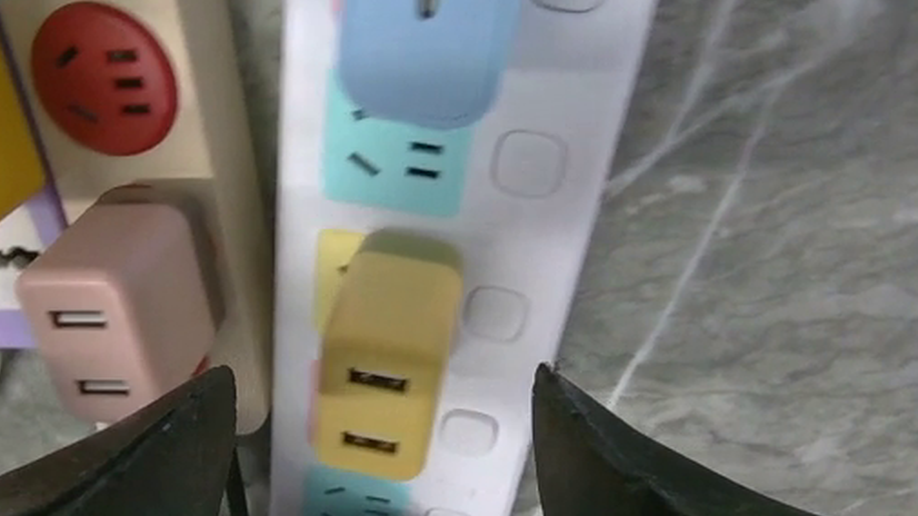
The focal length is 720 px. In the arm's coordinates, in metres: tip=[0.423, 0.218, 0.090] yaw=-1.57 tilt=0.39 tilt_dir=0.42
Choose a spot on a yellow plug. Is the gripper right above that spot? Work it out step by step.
Yellow plug: pixel (386, 349)
Going straight down, the gripper lands at: (379, 386)
Error right in the picture: about 0.002 m
Error up in the picture: about 0.010 m
Picture right, in the arm's axes = (cos(yaw), sin(yaw)) = (cos(-1.57), sin(-1.57)) = (0.001, -1.000)
Picture up, in the arm's axes = (-sin(yaw), cos(yaw)) = (1.000, 0.001)
Move = error right * picture right + error up * picture up = 0.002 * (0.001, -1.000) + 0.010 * (1.000, 0.001) = (0.010, -0.002) m
New position = tip + move = (0.423, 0.218) + (0.010, -0.002) = (0.433, 0.216) m
Distance to move = sqrt(0.010^2 + (-0.002)^2) = 0.010 m
Lined up (within 0.02 m)? 0.010 < 0.02, so yes
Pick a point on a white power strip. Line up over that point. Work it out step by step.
White power strip: pixel (584, 100)
Going straight down, the gripper lands at: (379, 386)
Error right in the picture: about 0.038 m
Error up in the picture: about 0.050 m
Picture right, in the arm's axes = (cos(yaw), sin(yaw)) = (cos(-1.57), sin(-1.57)) = (0.001, -1.000)
Picture up, in the arm's axes = (-sin(yaw), cos(yaw)) = (1.000, 0.001)
Move = error right * picture right + error up * picture up = 0.038 * (0.001, -1.000) + 0.050 * (1.000, 0.001) = (0.050, -0.038) m
New position = tip + move = (0.423, 0.218) + (0.050, -0.038) = (0.473, 0.180) m
Distance to move = sqrt(0.050^2 + (-0.038)^2) = 0.063 m
Already lined up (within 0.02 m)? 0.063 >= 0.02, so no
